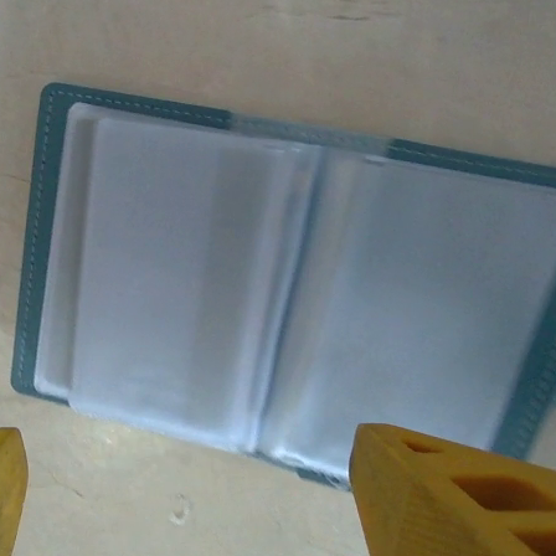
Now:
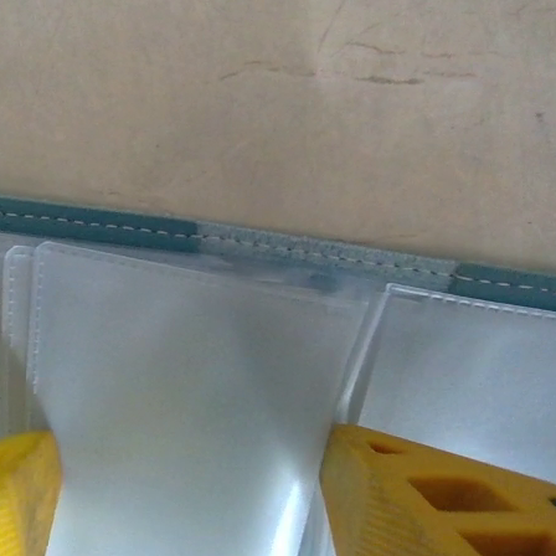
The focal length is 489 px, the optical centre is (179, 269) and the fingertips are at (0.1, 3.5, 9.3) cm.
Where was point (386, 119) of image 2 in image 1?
[347, 42]
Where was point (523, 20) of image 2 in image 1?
out of view
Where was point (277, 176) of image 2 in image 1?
[278, 80]
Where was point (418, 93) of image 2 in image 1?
[367, 26]
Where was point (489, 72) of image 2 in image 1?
[411, 12]
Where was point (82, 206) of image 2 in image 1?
[157, 98]
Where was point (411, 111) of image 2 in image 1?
[363, 37]
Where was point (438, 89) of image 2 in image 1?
[380, 23]
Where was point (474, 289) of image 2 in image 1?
[401, 156]
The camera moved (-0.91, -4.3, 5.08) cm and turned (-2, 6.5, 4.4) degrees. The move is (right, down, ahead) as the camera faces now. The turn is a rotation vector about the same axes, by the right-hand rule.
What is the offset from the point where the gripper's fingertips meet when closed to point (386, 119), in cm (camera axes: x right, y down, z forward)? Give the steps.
Same point in image 1: (347, 42)
Lens distortion: small
With the camera's turn undone = (347, 42) rotated by (2, -6.5, -4.4) degrees = (271, 18)
Disparity in x = 271 - 386 = -115 px
Pixels from centre = 271 - 179 = 92 px
Depth = (focal length · move right - pixels from centre · move ahead) / disparity = (489 · (-0.91) - 92 · 5.08) / (-115) = (-444.99 - 467.36) / (-115) = -912.35 / (-115) = 7.9 cm
Right of the camera = (x - centre x) · depth / focal length = (386 - 179) · 7.9 / 489 = 3.3 cm
Down from the camera = (y - centre y) · depth / focal length = (119 - 269) · 7.9 / 489 = -2.4 cm
Offset = (right, down, depth) - fingertips = (3.3, -2.4, 7.9) - (0.1, 3.5, 9.3) = (3.2, -5.9, -1.4) cm
Would the fingertips close on that exact spot? no
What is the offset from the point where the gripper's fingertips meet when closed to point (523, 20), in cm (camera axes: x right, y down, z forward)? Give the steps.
Same point in image 1: out of view, so can't triangulate
Depth by eye ≈ 7.4 cm
Right of the camera = (x - centre x) · depth / focal length = (523 - 179) · 7.4 / 489 = 5.2 cm
Down from the camera = (y - centre y) · depth / focal length = (20 - 269) · 7.4 / 489 = -3.8 cm
Offset = (right, down, depth) - fingertips = (5.2, -3.8, 7.4) - (0.1, 3.5, 9.3) = (5.1, -7.3, -1.9) cm
Would the fingertips close on that exact spot? no
